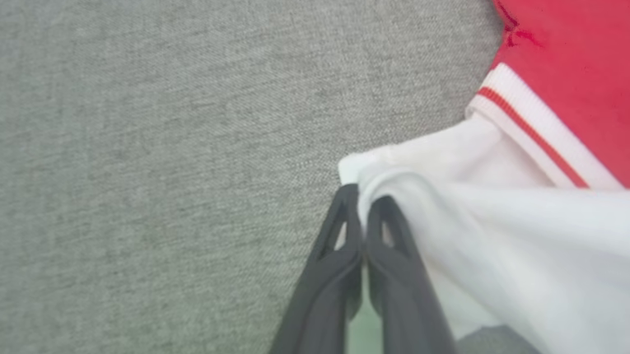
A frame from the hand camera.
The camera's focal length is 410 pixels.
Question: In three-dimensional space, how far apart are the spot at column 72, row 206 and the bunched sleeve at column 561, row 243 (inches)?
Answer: roughly 5.6 inches

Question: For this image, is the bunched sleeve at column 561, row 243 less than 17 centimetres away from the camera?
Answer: yes

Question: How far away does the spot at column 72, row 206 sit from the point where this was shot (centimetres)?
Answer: roughly 13.6 centimetres

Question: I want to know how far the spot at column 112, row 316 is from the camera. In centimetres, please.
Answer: roughly 12.3 centimetres

